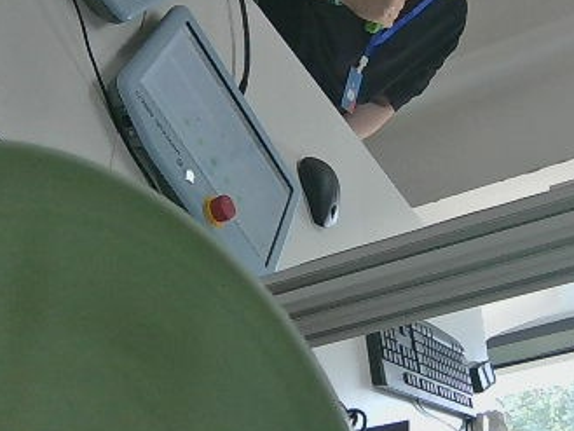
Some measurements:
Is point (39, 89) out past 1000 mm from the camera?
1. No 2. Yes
1

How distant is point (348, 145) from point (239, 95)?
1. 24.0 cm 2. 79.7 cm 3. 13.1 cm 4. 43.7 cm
4

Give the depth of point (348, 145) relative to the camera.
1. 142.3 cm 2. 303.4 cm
1

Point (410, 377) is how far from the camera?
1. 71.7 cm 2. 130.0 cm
2

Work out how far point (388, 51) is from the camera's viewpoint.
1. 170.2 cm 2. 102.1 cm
1

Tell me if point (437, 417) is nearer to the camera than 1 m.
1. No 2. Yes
1

